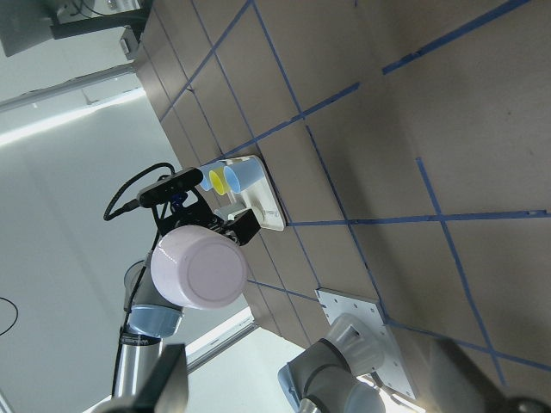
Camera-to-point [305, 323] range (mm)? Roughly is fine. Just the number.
1298
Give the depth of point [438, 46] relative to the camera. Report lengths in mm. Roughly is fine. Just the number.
498
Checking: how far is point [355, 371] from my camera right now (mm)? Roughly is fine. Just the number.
911
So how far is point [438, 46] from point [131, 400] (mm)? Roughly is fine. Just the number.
719
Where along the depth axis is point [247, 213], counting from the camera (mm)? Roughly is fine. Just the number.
452
